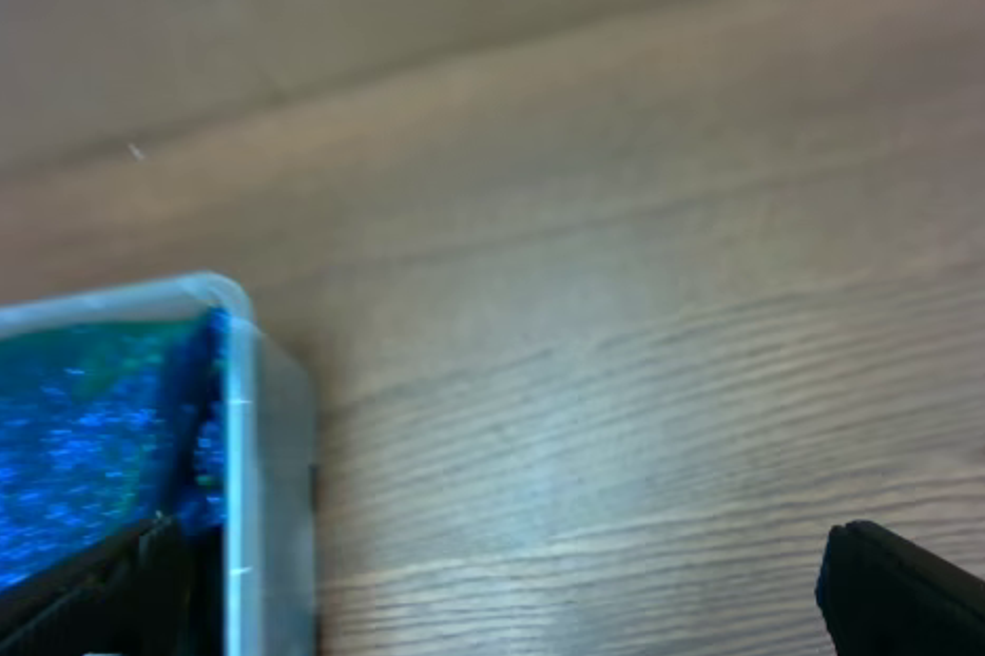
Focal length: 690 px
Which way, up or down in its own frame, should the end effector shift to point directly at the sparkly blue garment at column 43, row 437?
down
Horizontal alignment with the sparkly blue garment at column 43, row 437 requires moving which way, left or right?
left
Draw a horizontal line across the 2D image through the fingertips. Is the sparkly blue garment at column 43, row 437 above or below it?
above
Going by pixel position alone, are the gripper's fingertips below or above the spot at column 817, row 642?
above
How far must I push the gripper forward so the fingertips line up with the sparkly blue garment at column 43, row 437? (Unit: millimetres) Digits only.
210
